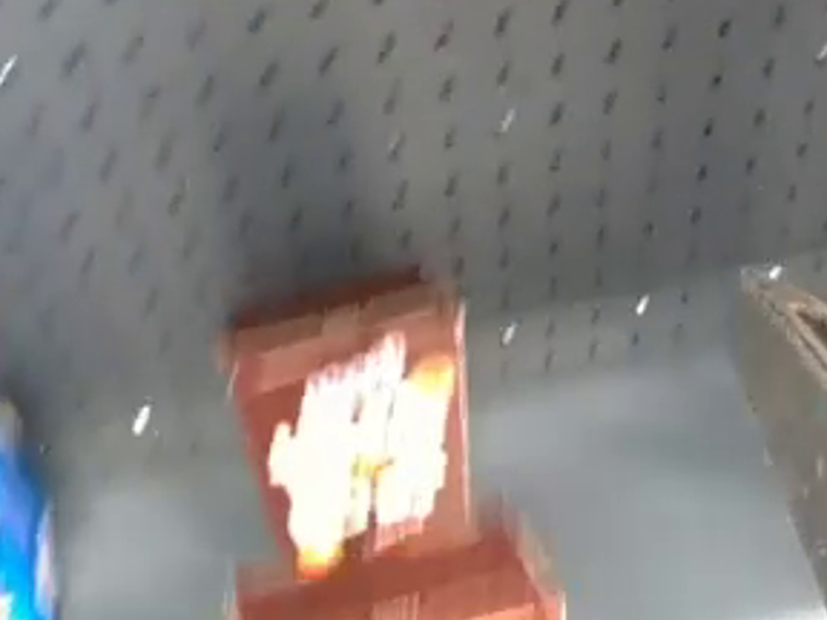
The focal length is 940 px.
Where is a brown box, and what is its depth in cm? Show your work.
Pixel: (348, 357)
Endpoints: (252, 453), (467, 390)
Span in the image = sqrt((467 - 252)^2 + (453 - 390)^2) = 224 px
True span: about 10.6 cm
Depth = focal length * true span / span in the image = 940 * 10.6 / 224 = 44.5 cm
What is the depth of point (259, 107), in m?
0.41
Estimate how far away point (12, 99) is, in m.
0.39
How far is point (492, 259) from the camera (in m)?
0.48
